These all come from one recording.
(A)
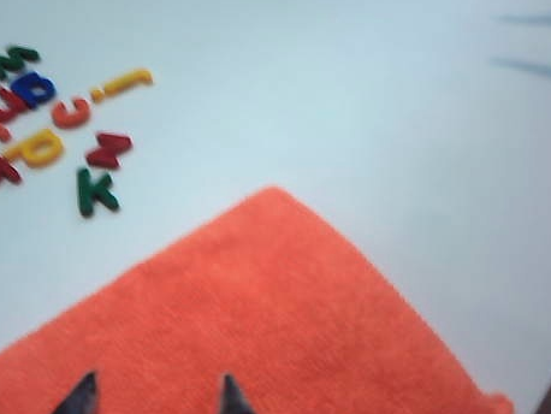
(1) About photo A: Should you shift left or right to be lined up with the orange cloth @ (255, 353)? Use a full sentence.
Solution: The orange cloth @ (255, 353) is positioned to the gripper's right.
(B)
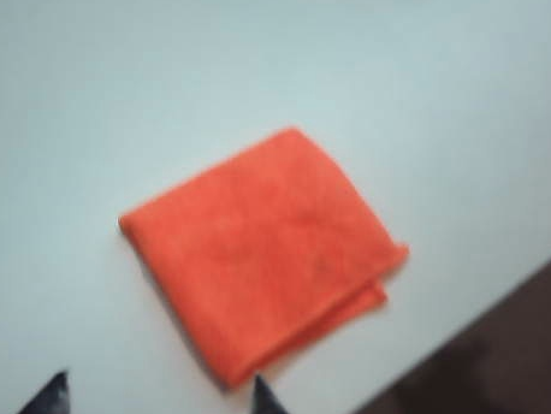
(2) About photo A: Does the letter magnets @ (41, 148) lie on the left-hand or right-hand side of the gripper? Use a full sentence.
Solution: Relative to the end effector, the letter magnets @ (41, 148) falls on the left.
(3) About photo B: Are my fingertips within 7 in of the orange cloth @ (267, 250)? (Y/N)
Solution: N
